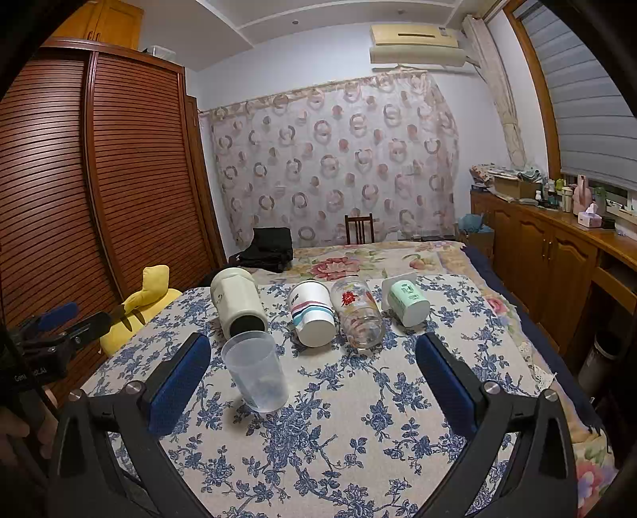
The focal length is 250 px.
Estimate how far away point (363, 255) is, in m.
1.378
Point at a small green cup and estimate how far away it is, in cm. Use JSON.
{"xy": [409, 301], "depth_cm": 32.0}
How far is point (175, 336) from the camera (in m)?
0.403
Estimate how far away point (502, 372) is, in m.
0.207
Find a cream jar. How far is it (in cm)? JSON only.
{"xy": [238, 303], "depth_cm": 34.4}
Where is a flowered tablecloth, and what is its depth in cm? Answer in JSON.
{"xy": [358, 430], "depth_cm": 20.1}
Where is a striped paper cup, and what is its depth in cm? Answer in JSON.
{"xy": [311, 311], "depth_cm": 32.7}
